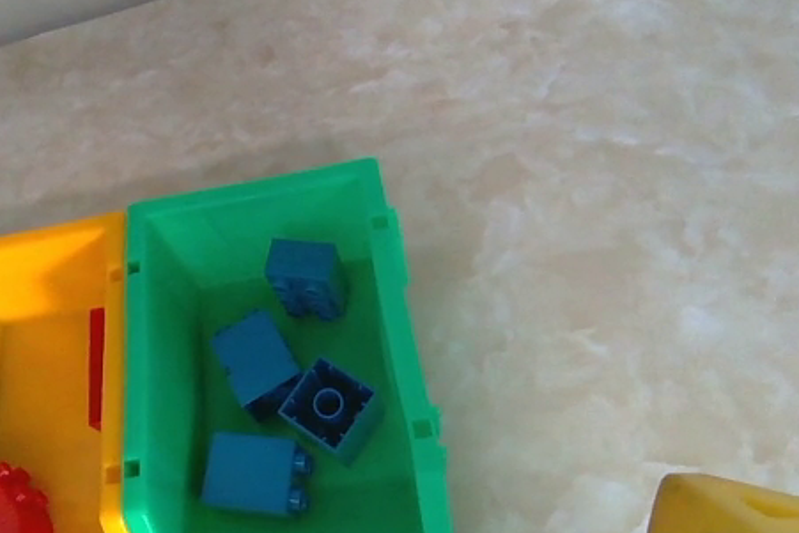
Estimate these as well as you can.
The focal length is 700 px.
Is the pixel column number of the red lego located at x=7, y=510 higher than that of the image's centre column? no
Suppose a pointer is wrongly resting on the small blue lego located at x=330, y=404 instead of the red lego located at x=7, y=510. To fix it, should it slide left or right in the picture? left
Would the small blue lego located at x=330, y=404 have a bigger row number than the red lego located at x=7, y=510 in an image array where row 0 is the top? no
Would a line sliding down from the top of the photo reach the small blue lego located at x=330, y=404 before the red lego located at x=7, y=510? yes
